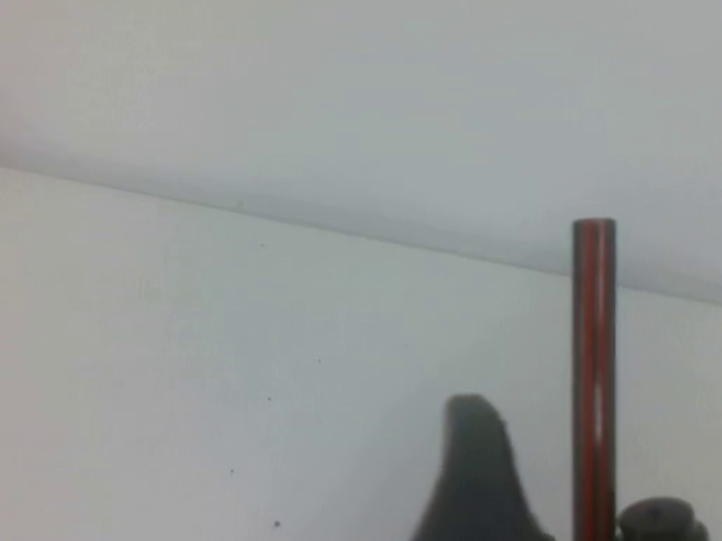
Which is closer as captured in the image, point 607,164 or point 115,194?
point 607,164

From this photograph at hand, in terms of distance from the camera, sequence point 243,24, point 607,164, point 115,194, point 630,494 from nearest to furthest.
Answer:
point 630,494
point 607,164
point 243,24
point 115,194

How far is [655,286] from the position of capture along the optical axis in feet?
1.561

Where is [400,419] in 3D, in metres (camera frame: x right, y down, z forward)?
(0.020, 0.076, 0.426)

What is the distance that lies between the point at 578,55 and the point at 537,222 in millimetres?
107

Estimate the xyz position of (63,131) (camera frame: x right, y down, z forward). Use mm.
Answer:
(-248, -117, 705)

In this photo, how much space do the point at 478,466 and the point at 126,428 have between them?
39.9cm

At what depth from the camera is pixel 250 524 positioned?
0.380 m

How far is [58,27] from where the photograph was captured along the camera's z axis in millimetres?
631

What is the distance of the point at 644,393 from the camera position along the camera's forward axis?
0.412 metres

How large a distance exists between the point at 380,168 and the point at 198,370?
0.562 ft

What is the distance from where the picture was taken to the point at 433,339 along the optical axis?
48.3cm

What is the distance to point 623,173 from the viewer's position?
1.471 ft

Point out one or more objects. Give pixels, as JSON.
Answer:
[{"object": "pen", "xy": [593, 372]}]

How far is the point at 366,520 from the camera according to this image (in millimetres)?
372

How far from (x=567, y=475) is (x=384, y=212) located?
242 mm

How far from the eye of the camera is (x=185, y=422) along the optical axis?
1.488 ft

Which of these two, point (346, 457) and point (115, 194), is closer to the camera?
point (346, 457)
